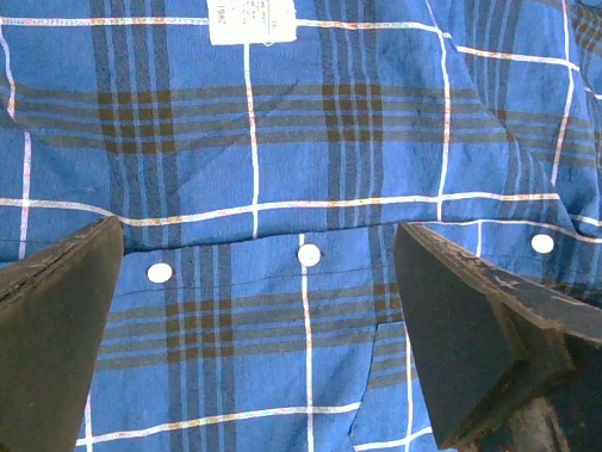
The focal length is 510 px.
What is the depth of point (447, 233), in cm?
32.6
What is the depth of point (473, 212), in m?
0.333
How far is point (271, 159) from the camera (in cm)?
29.1
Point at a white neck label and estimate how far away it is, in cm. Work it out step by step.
Pixel: (249, 2)
Endpoints: (207, 6), (293, 3)
Size in the image = sqrt((293 - 207)^2 + (6 - 3)^2) = 86 px
Actual size ≈ 5.0 cm
Depth = focal length * actual size / size in the image = 510 * 5.0 / 86 = 29.7 cm
